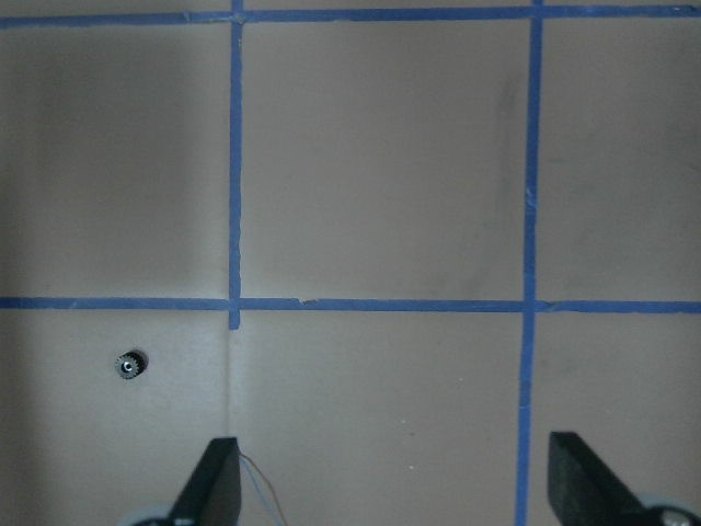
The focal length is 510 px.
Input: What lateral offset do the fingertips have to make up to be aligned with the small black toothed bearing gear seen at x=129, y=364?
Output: Maybe 8.0 in to the left.
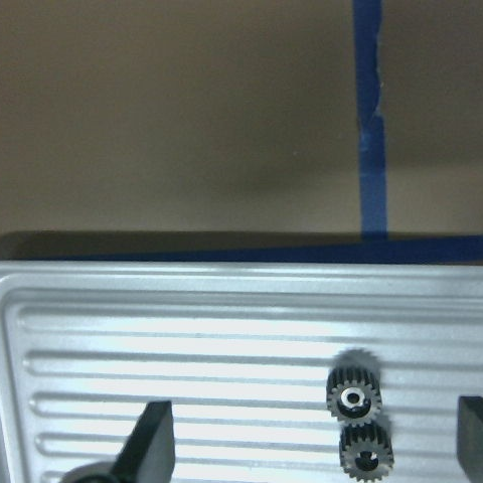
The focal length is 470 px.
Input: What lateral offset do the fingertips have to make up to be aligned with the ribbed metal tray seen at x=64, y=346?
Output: Maybe 4.1 in to the left.
